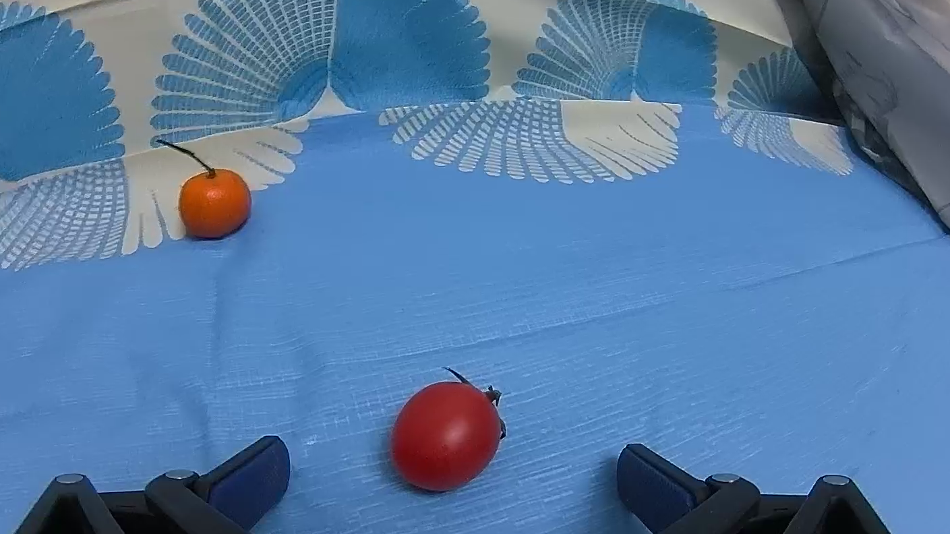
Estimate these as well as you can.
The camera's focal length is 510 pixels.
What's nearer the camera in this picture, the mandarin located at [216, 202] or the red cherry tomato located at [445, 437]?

The red cherry tomato, it seems.

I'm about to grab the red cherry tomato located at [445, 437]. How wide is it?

3.0 centimeters, roughly.

